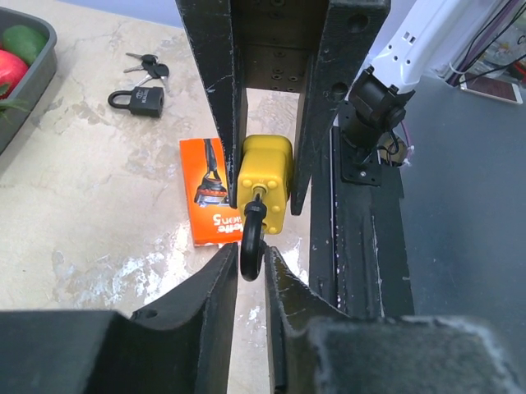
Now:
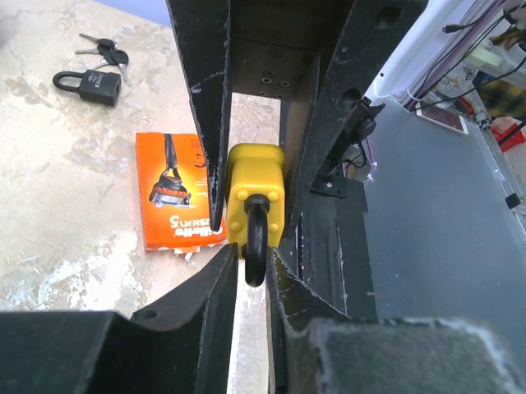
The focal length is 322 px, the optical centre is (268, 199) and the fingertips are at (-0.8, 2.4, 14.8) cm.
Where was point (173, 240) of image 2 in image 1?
[216, 236]
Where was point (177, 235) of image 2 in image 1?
[220, 232]
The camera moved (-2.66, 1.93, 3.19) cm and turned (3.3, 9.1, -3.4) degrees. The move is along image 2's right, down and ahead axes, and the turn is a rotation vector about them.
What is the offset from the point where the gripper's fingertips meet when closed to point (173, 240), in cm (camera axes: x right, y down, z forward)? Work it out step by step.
Match in image 1: (216, 236)
Lens distortion: small, but there's too little parallax to triangulate reliably
Depth: about 38.0 cm
Right of the camera = (x - centre x) * depth / focal length = (173 - 268) * 38.0 / 322 = -11.2 cm
Down from the camera = (y - centre y) * depth / focal length = (240 - 199) * 38.0 / 322 = 4.8 cm
From the fingertips = (right, down, depth) - fingertips = (-11.2, 4.8, 38.0) - (-0.8, 2.4, 14.8) = (-10.4, 2.4, 23.2) cm
Between the fingers? no
